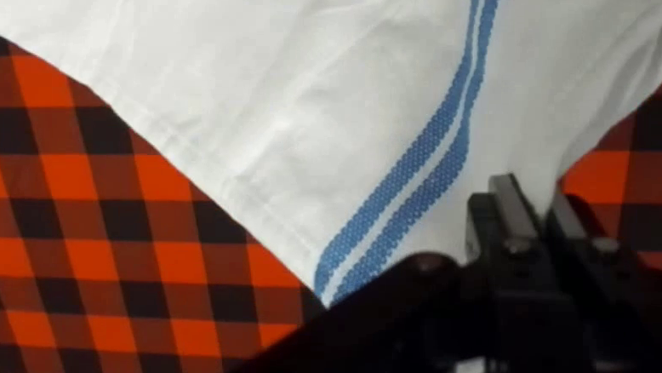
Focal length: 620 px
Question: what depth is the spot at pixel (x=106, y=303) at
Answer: 0.597 m

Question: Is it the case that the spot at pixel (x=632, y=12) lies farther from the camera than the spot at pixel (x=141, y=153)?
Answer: no

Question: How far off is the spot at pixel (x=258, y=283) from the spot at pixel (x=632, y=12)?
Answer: 0.440 m

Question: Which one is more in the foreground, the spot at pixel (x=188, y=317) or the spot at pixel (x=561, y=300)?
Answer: the spot at pixel (x=561, y=300)

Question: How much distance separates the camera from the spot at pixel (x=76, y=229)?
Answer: 0.562 m

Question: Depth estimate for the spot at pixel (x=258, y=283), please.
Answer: 0.545 m

